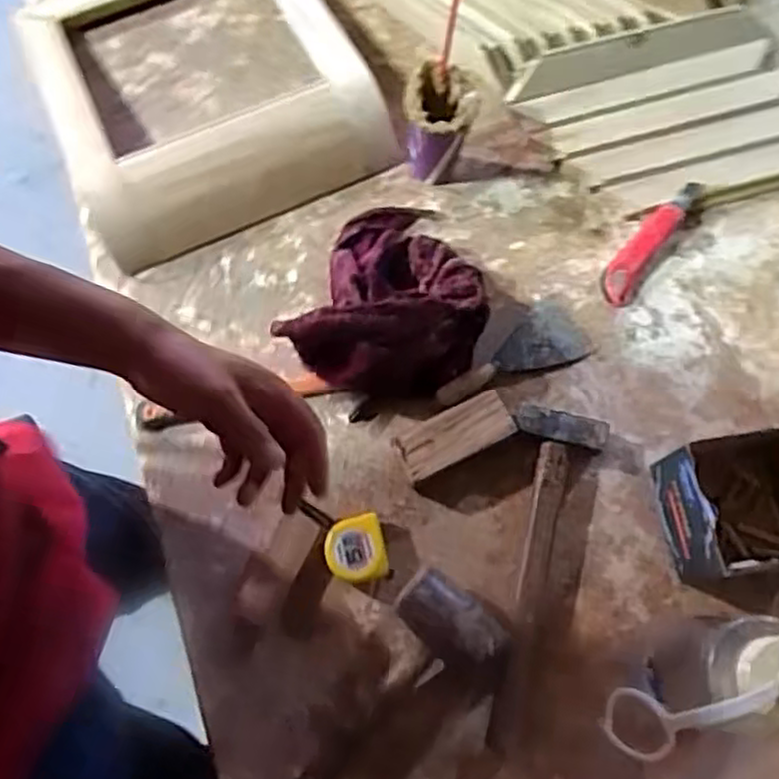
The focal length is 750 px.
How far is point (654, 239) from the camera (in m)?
0.906
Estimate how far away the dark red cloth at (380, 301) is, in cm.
84.4
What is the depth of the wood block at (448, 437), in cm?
82.9
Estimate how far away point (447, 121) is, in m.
0.841
